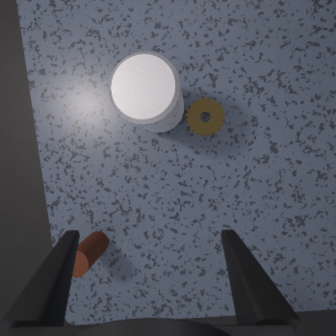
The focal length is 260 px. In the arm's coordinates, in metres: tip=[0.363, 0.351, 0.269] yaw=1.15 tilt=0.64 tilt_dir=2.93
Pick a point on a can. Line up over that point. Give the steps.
Can: pixel (147, 91)
Spot straight below the gripper: (175, 183)
Gap right in the picture ≈ -0.017 m
Gap up in the picture ≈ 0.097 m
Picture right, in the arm's axes = (cos(yaw), sin(yaw)) = (cos(1.15), sin(1.15)) = (0.408, 0.913)
Picture up, in the arm's axes = (-sin(yaw), cos(yaw)) = (-0.913, 0.408)
Move = gap right × picture right + gap up × picture up = -0.017 × (0.408, 0.913) + 0.097 × (-0.913, 0.408) = (-0.095, 0.024) m
Goal = tip + move = (0.363, 0.351) + (-0.095, 0.024) = (0.268, 0.375) m
Length of the move = √((-0.095)² + 0.024²) = 0.098 m
Lined up before moving (within 0.02 m)? 0.098 ≥ 0.02, so no
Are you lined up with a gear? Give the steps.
Gear: pixel (209, 109)
Spot straight below the gripper: (175, 183)
Gap right in the picture ≈ 0.044 m
Gap up in the picture ≈ 0.097 m
Picture right, in the arm's axes = (cos(yaw), sin(yaw)) = (cos(1.15), sin(1.15)) = (0.408, 0.913)
Picture up, in the arm's axes = (-sin(yaw), cos(yaw)) = (-0.913, 0.408)
Move = gap right × picture right + gap up × picture up = 0.044 × (0.408, 0.913) + 0.097 × (-0.913, 0.408) = (-0.071, 0.080) m
Goal = tip + move = (0.363, 0.351) + (-0.071, 0.080) = (0.292, 0.431) m
Length of the move = √((-0.071)² + 0.080²) = 0.107 m
Lined up (within 0.02 m)? 0.107 ≥ 0.02, so no
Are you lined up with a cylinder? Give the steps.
Cylinder: pixel (90, 252)
Spot straight below the gripper: (175, 183)
Gap right in the picture ≈ -0.096 m
Gap up in the picture ≈ -0.074 m
Picture right, in the arm's axes = (cos(yaw), sin(yaw)) = (cos(1.15), sin(1.15)) = (0.408, 0.913)
Picture up, in the arm's axes = (-sin(yaw), cos(yaw)) = (-0.913, 0.408)
Move = gap right × picture right + gap up × picture up = -0.096 × (0.408, 0.913) + (-0.074) × (-0.913, 0.408) = (0.028, -0.118) m
Goal = tip + move = (0.363, 0.351) + (0.028, -0.118) = (0.391, 0.233) m
Length of the move = √(0.028² + (-0.118)²) = 0.121 m
Lined up (within 0.02 m)? 0.121 ≥ 0.02, so no
